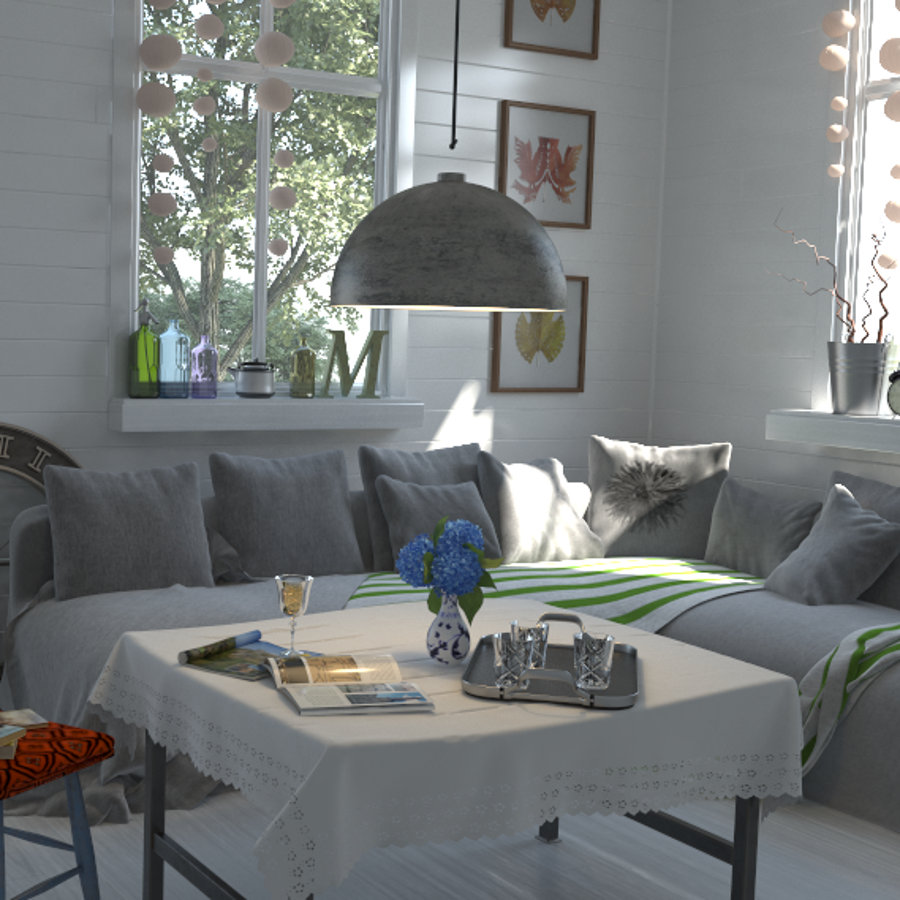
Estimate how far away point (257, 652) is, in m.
3.402
